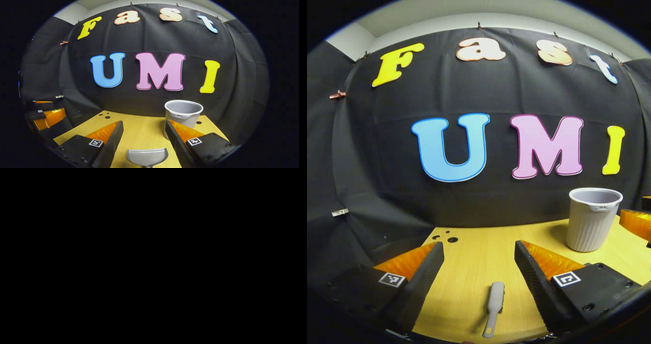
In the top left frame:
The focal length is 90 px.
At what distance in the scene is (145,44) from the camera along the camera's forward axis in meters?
0.526

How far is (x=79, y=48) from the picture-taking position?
542 mm

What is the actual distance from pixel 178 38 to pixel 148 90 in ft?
1.598

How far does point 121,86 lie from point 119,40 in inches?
15.83

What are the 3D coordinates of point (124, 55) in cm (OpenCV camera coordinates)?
(-17.8, -23.2, 55.6)

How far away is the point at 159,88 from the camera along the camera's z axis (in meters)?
0.609

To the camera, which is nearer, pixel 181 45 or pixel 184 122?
pixel 184 122

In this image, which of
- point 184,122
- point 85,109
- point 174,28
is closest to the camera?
point 184,122

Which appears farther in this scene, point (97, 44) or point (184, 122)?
point (97, 44)

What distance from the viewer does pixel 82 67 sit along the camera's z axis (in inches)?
23.87

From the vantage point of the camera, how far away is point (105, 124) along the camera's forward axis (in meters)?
0.548

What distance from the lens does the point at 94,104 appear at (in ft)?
2.340

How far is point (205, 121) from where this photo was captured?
0.541m

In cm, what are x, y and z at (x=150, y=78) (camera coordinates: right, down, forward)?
(0.6, -4.6, 59.1)

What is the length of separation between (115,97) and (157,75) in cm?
39.4

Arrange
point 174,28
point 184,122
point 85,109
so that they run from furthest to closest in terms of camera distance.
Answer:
point 85,109, point 174,28, point 184,122

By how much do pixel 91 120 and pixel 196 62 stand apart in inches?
39.57

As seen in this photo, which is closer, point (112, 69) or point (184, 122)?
point (184, 122)

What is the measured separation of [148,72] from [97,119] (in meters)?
0.639

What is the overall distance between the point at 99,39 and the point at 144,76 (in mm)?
544

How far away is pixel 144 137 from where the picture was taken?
44.0cm

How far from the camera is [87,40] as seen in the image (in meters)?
0.527

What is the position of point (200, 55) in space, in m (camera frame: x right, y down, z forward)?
(0.377, -0.242, 0.509)
